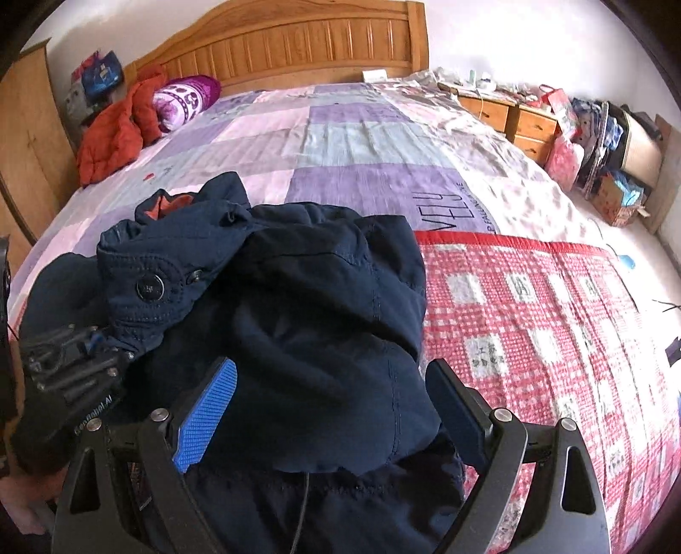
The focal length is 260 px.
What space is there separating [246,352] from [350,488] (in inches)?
4.13

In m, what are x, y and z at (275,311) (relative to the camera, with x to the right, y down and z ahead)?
(-0.038, 0.016, 0.166)

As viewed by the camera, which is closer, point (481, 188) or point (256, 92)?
point (481, 188)

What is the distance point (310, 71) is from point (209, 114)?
646mm

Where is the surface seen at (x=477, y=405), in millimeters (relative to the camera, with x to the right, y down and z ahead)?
(47, 39, 70)

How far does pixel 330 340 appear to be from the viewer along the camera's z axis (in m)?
0.151

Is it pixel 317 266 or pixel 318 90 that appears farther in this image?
pixel 318 90

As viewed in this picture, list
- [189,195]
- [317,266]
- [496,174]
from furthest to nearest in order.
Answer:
[496,174]
[189,195]
[317,266]

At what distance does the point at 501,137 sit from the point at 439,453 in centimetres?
88.5

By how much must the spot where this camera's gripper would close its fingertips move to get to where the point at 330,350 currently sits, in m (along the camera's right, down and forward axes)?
(-0.003, 0.000, 0.016)

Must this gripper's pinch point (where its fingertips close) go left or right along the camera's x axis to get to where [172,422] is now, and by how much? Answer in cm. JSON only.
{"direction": "left", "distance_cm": 5.0}

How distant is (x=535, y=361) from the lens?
0.188 m

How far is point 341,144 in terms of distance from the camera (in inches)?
20.53

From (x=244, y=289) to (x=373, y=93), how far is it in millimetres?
1193

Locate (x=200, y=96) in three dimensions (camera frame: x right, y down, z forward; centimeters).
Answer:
(-72.4, -103.2, 99.7)

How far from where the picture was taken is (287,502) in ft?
0.387

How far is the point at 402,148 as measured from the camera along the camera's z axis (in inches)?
19.42

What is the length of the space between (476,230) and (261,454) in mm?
348

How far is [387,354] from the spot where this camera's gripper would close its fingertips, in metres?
0.034

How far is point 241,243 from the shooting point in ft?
0.607

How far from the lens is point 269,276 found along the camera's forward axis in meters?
0.172

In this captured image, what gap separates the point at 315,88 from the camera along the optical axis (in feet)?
3.718

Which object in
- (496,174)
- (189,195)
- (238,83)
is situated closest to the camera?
(189,195)

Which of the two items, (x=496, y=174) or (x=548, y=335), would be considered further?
(x=496, y=174)

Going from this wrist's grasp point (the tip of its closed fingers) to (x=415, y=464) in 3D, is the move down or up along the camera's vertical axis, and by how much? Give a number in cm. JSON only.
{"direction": "down", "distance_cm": 7.1}

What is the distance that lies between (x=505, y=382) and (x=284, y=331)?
7.52 inches

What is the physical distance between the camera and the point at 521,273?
10.24 inches
